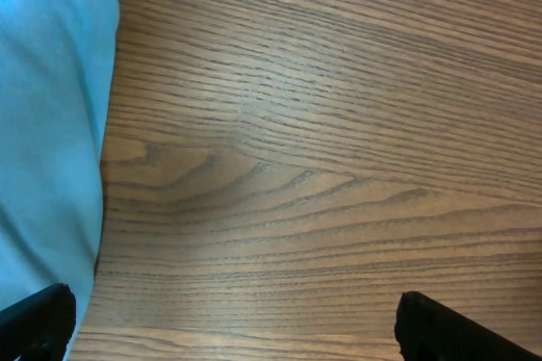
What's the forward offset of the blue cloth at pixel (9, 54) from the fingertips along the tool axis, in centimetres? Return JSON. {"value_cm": 9.7}
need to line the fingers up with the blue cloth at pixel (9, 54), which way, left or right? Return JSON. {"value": "left"}
